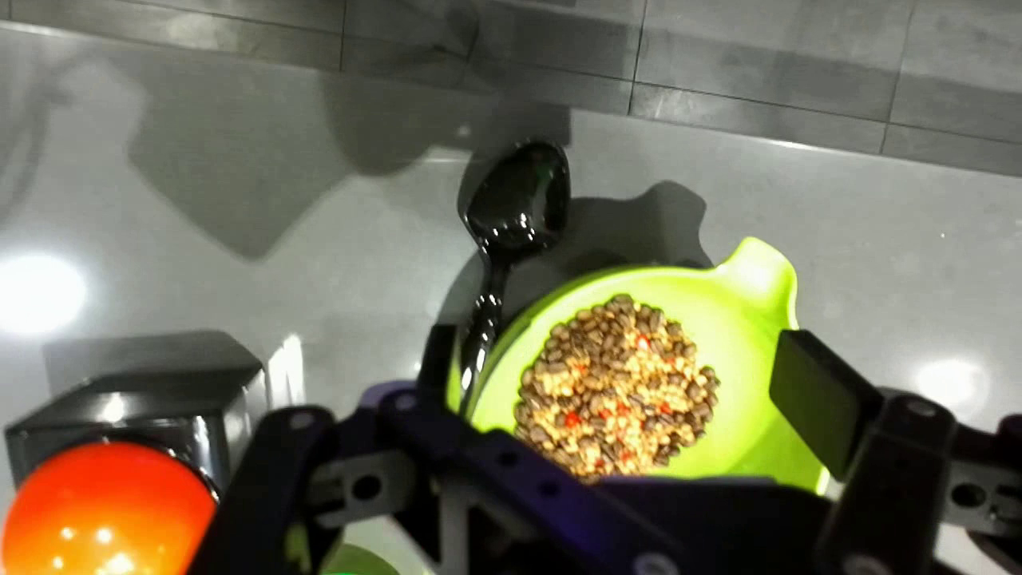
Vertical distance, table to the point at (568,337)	1.7 cm.
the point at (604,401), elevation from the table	1.6 cm.
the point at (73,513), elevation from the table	10.4 cm.
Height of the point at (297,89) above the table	0.0 cm.
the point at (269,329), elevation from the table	0.0 cm.
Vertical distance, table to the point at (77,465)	8.9 cm.
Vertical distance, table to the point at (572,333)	1.7 cm.
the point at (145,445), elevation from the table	7.9 cm.
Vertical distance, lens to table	34.9 cm.
